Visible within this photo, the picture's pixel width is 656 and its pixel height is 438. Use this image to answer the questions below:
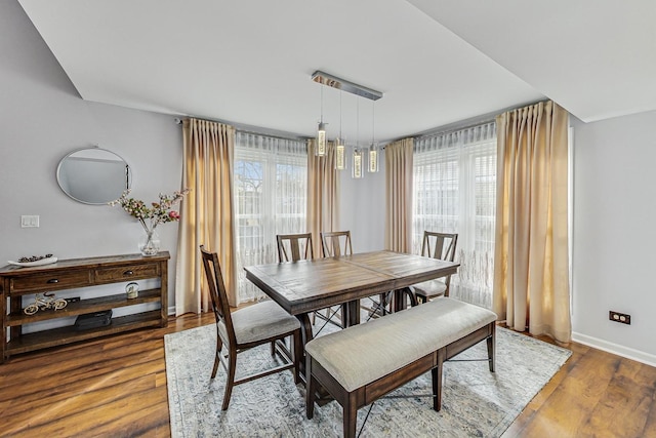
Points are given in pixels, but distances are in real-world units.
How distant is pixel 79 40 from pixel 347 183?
3616 millimetres

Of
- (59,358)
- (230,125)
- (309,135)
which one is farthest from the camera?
(309,135)

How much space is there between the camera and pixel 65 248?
9.02 ft

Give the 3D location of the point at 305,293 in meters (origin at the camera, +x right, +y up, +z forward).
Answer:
(-0.14, -0.48, 1.73)

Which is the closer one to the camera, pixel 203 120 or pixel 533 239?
pixel 533 239

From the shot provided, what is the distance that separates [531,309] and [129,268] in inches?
161

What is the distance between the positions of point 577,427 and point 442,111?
2836 mm

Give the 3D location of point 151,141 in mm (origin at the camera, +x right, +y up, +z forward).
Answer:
(-2051, 903, 3133)

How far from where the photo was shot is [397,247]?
4.21 metres

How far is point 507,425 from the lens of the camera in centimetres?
162

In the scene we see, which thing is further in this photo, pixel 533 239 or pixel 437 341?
pixel 533 239

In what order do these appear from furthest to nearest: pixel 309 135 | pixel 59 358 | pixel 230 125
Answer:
pixel 309 135 → pixel 230 125 → pixel 59 358

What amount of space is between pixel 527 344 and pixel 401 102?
8.63 feet

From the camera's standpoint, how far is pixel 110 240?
2.96 m

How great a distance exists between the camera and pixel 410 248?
4023mm

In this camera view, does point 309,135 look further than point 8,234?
Yes

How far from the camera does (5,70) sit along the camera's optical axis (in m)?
2.45

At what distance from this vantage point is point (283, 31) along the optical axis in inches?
64.9

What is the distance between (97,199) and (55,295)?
1021 mm

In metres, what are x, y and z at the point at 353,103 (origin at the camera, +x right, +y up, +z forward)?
(0.26, 1.20, 2.80)

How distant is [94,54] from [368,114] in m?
2.45

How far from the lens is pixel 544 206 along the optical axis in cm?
265

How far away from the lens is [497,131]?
302cm
